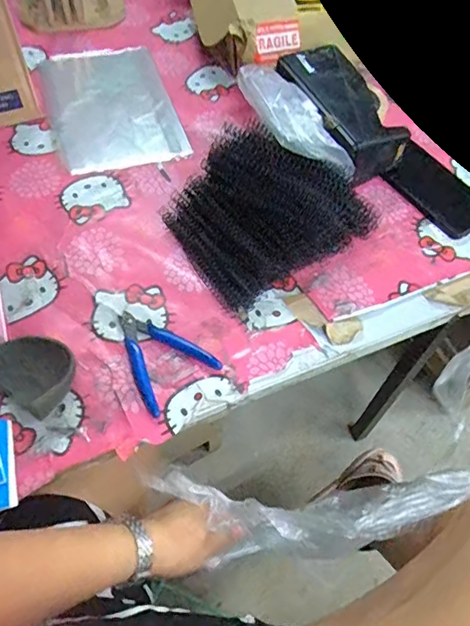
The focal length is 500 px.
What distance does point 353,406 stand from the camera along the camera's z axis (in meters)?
1.19

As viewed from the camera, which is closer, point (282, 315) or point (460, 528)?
point (460, 528)

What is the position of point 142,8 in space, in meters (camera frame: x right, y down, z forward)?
(-0.154, -0.507, 0.830)

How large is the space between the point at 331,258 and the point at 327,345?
0.374 feet

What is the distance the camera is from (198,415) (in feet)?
1.61

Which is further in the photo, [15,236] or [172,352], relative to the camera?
[15,236]

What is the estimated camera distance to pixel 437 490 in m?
0.42

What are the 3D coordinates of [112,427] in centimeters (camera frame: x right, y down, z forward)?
(-11.7, 10.9, 47.4)

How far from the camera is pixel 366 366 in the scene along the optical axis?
1.17 meters

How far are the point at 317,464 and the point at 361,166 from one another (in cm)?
81.0

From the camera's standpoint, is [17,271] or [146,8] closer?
[17,271]

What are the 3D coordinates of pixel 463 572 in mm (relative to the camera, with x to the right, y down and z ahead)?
(182, 207, 399)

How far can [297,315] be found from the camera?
0.55 meters

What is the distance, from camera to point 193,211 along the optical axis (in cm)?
59.3

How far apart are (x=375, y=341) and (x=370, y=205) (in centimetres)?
19.0

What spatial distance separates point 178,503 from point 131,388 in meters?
0.12

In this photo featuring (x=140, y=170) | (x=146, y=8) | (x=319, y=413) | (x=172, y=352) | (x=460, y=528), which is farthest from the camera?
(x=319, y=413)

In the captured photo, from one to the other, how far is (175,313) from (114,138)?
0.29m

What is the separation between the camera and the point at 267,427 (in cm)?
117.9

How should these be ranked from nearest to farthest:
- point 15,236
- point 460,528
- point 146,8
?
1. point 460,528
2. point 15,236
3. point 146,8

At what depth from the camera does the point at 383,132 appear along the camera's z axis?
1.970 ft

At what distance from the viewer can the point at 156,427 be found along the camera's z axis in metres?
0.48

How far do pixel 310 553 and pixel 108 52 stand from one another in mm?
764
